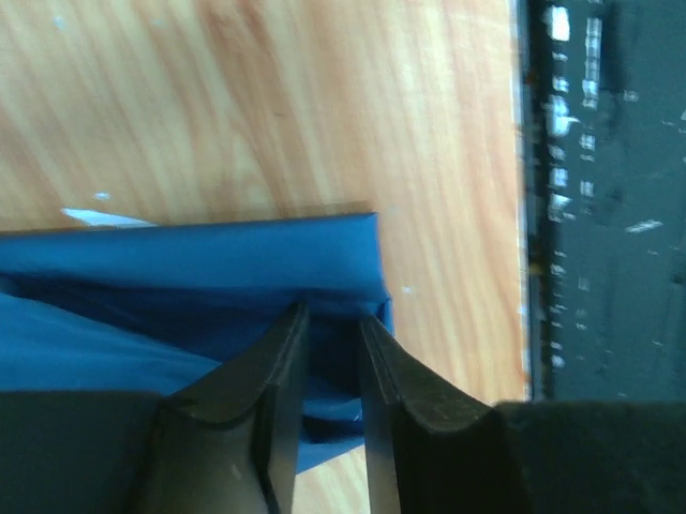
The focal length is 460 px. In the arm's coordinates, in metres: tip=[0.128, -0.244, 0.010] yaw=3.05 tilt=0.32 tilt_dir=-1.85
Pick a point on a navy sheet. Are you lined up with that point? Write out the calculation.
Navy sheet: at (105, 310)
Spot straight below the gripper: (330, 319)
Offset right in the image ≈ -0.067 m
Offset up in the image ≈ 0.009 m
Image right, in the arm's axes = (cos(yaw), sin(yaw)) = (cos(3.05), sin(3.05)) = (-0.996, 0.091)
Image up, in the arm's axes = (-sin(yaw), cos(yaw)) = (-0.091, -0.996)
Move = offset right · image right + offset up · image up = -0.067 · (-0.996, 0.091) + 0.009 · (-0.091, -0.996) = (0.066, -0.015) m
New position = tip + move = (0.128, -0.244) + (0.066, -0.015) = (0.194, -0.259) m
Distance to move = √(0.066² + (-0.015)²) = 0.068 m
Lined up (within 0.02 m)? 0.068 ≥ 0.02, so no
